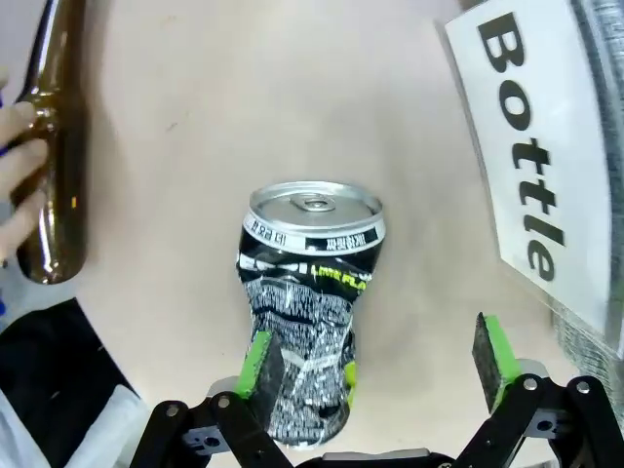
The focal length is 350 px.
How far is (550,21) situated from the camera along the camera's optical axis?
6.5cm

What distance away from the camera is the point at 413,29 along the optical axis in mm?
129

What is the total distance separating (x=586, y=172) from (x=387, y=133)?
0.295ft

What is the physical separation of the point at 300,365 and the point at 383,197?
0.278ft

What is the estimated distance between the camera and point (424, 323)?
18.2cm

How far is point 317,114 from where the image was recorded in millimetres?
154

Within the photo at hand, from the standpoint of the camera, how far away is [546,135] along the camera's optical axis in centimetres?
9.0

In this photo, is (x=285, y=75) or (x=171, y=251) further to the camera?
(x=171, y=251)

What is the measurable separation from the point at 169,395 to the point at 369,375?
0.176m

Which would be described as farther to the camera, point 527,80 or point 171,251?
point 171,251

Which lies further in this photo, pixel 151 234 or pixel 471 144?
pixel 151 234

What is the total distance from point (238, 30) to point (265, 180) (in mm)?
76

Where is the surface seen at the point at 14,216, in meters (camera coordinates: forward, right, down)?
(0.152, -0.172, -0.013)

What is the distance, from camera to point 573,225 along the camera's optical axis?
0.090m

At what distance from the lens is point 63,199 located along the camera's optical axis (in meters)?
0.177

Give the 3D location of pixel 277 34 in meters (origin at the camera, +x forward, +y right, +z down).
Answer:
(0.143, -0.016, -0.094)

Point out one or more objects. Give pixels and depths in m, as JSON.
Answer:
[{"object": "silver can", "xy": [307, 303], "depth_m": 0.134}]

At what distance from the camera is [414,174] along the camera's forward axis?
0.154 m
